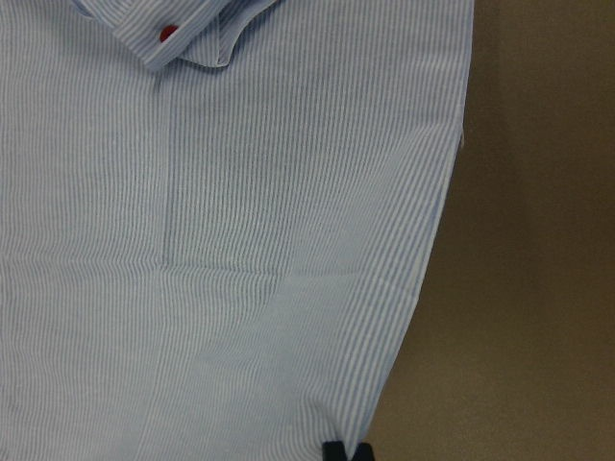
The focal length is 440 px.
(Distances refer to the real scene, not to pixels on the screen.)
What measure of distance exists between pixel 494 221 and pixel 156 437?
0.691 feet

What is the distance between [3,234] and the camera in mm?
265

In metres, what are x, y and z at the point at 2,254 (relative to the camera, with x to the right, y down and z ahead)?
(-0.184, 0.016, 0.266)

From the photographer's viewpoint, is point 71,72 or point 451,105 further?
point 71,72

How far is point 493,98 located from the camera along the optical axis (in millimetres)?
221

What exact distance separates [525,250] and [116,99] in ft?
0.765

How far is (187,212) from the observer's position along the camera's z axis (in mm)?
247

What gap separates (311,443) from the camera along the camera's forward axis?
0.157 m

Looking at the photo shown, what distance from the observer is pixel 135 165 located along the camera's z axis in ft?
0.822

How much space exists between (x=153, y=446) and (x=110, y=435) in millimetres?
45

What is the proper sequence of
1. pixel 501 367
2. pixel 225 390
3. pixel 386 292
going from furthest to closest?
pixel 501 367 > pixel 225 390 > pixel 386 292

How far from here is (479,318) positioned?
0.233 metres

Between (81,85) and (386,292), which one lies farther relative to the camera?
(81,85)

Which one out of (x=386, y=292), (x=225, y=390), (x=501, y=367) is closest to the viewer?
(x=386, y=292)

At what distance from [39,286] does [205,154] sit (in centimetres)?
13.0

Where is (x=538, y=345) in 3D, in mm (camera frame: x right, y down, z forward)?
(119, 60, 230)

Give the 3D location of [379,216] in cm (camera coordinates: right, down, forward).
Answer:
(2.8, -0.5, 17.8)

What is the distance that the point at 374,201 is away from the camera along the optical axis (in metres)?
0.187

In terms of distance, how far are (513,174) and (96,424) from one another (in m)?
0.276

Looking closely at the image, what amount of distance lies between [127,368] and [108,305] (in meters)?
0.039

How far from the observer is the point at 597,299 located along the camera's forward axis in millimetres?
224

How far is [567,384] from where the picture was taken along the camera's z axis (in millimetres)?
230

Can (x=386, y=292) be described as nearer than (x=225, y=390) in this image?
Yes
